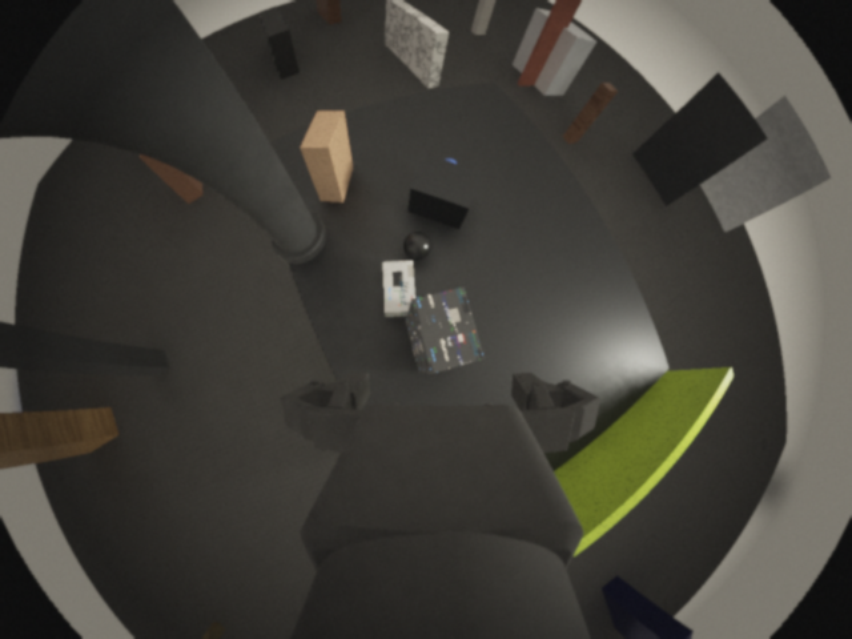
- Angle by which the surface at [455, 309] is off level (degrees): 0°
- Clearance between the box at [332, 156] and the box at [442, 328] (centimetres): 22.5 cm
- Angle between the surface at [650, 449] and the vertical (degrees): 0°
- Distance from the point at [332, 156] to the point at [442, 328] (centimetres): 26.9 cm
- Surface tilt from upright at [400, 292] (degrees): 90°
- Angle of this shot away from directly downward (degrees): 11°
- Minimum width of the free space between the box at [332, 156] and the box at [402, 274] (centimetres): 14.0 cm
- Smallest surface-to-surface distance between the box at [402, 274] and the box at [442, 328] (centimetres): 0.5 cm
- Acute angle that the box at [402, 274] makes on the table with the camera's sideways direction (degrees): 86°
